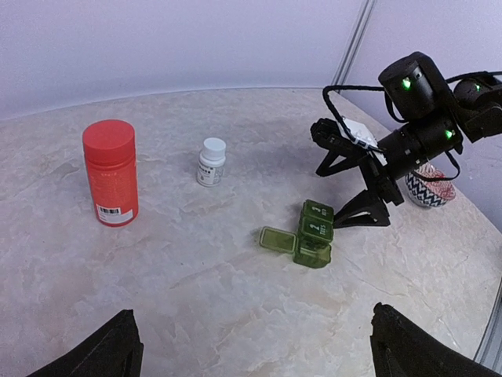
the patterned bowl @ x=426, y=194 L-R distance from jaws (cm; use signs: + is right) = 30.5
lateral and vertical end effector move to the red cap (cm; positive means right and up) = (-12.9, 2.9)
fingers to the patterned bowl forward along the gripper's axis (cm) = 30.9
tool tip to the red cap along axis (cm) = 15.8
